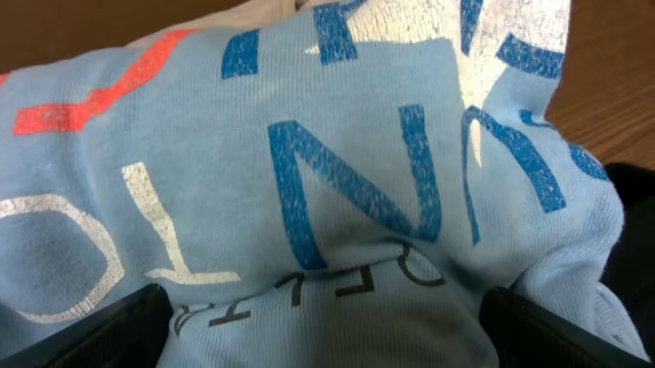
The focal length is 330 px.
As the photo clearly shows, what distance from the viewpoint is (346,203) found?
84 mm

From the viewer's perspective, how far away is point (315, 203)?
8.4 centimetres

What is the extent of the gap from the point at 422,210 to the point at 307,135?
0.114ft

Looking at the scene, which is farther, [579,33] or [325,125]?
[579,33]

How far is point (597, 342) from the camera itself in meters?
0.061

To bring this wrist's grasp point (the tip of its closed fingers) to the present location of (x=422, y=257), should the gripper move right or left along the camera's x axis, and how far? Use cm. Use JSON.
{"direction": "right", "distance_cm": 2.6}

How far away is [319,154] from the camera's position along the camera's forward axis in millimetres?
84

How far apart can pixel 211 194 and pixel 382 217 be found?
0.148 feet

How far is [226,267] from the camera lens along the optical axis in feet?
0.288

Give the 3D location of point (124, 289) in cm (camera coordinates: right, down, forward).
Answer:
(-5.7, 3.1, 9.4)

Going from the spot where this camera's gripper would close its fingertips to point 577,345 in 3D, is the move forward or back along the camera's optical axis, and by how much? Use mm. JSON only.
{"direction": "back", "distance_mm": 34}

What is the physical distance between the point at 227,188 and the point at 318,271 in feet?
0.106

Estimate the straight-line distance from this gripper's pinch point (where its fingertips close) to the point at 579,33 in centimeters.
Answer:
31.8

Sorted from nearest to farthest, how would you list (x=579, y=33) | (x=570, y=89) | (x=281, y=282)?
(x=281, y=282)
(x=570, y=89)
(x=579, y=33)

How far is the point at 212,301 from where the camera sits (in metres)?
0.091

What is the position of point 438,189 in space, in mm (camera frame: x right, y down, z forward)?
(29, 2, 84)

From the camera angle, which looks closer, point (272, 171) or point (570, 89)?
point (272, 171)

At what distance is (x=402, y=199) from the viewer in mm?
84

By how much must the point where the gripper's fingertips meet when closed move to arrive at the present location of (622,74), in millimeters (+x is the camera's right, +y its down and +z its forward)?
(231, -119, 159)

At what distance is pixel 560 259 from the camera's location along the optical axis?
8.0cm

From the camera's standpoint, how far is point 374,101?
85 millimetres

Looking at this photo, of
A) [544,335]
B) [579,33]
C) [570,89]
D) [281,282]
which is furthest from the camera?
[579,33]

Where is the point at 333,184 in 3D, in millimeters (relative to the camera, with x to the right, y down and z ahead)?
(2, 0, 84)

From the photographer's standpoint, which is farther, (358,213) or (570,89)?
(570,89)

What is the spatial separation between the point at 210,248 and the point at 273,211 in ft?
0.066

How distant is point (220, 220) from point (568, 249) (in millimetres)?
88
